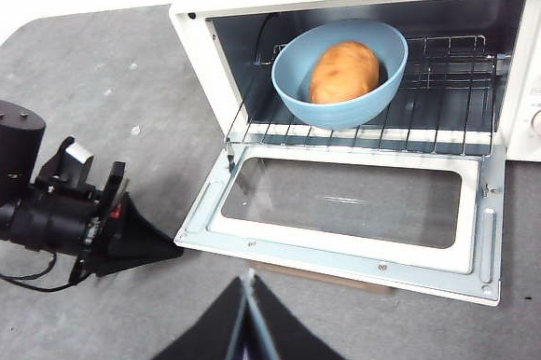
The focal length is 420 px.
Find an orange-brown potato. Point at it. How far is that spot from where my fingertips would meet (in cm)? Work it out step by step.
Where the fingertips would meet: at (249, 285), depth: about 13.4 cm
Orange-brown potato: at (344, 72), depth: about 36.5 cm
Forward = object depth - fingertip depth = 36.5 - 13.4 = 23.1 cm
Right of the fingertips: about 8.2 cm
Down from the fingertips: about -14.1 cm
Straight-line distance = sqrt(forward^2 + right^2 + down^2) = sqrt(23.1^2 + 8.2^2 + (-14.1)^2) = 28.3 cm
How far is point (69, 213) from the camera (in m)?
0.359
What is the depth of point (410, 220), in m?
0.419
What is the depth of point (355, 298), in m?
0.387
